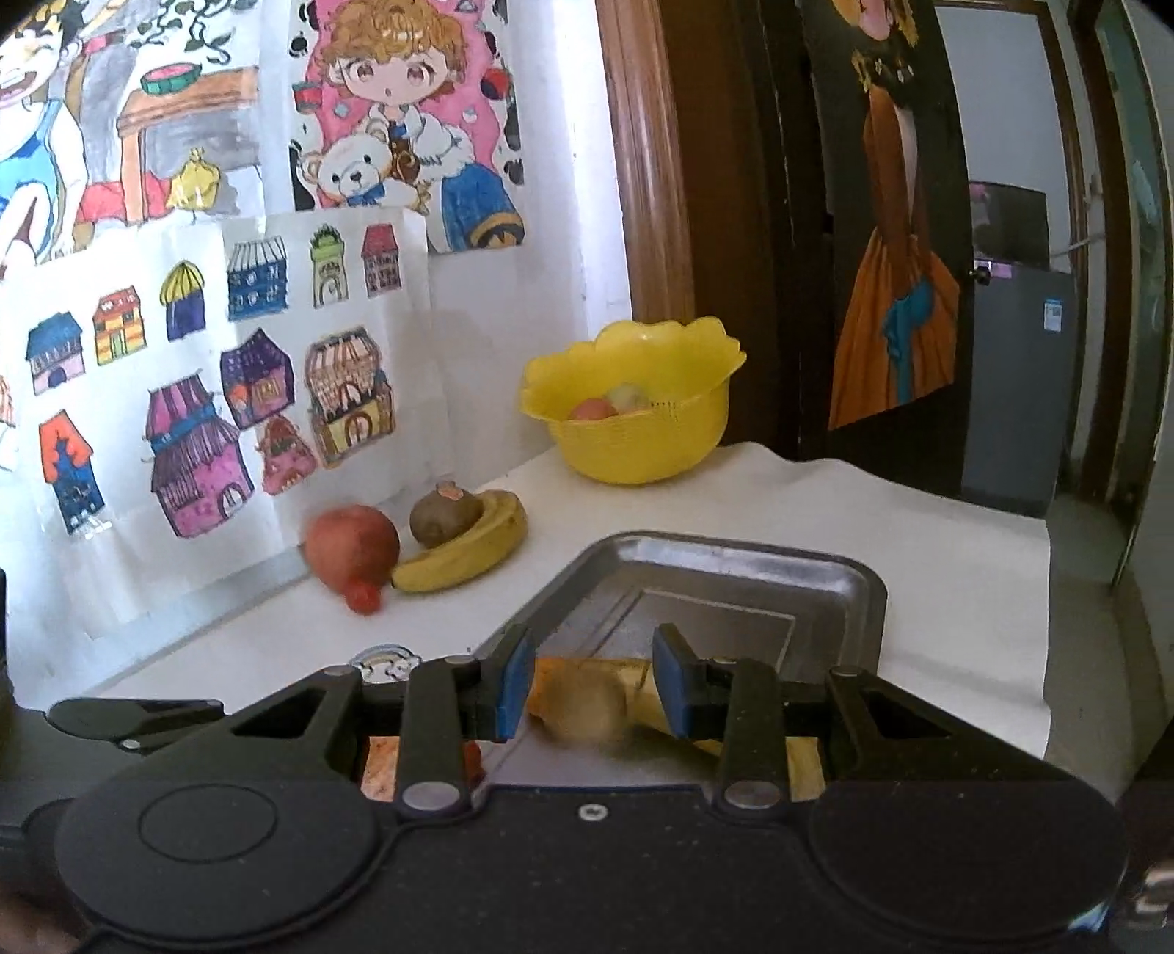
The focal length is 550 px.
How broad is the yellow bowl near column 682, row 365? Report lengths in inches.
7.2 inches or so.

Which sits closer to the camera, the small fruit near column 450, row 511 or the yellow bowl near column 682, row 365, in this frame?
the small fruit

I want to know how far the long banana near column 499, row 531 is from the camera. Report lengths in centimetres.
Depth: 39.9 centimetres.

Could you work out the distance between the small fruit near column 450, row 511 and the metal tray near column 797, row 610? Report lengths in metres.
Close to 0.263 metres.

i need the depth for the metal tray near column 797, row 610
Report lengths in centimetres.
Around 31.0 centimetres.

